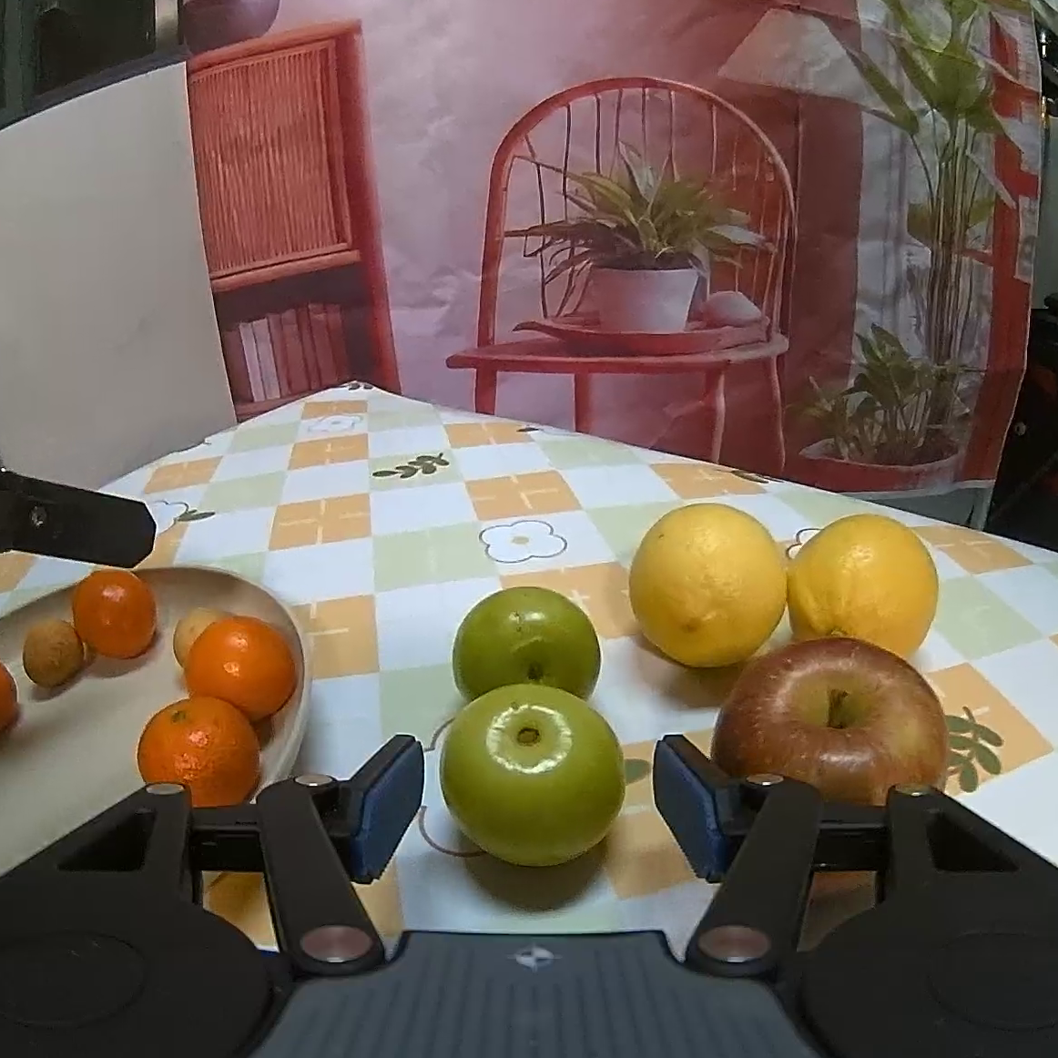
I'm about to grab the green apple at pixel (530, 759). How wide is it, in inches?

Somewhere near 1.6 inches.

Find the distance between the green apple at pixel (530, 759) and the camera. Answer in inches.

The depth is 5.5 inches.

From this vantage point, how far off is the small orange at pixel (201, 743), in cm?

It's roughly 17.3 centimeters from the lens.

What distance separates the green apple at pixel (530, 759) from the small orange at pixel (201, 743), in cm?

It comes to 9.9 centimeters.

